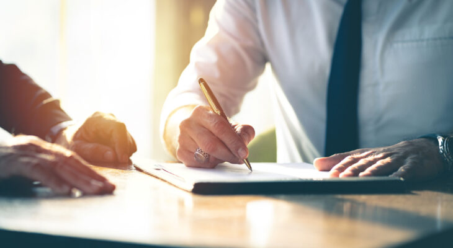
Please tell me the depth of the gold ballpoint pen at (216, 107) as seen from the camera. No need to be exact. -> 88cm
Please tell me the depth of the clipboard at (264, 180) as seen from the camera. No need to be exact. -> 66cm
Please tell me the depth of the white paper document at (238, 172) as seen from the camera. No need to be exact. -> 79cm
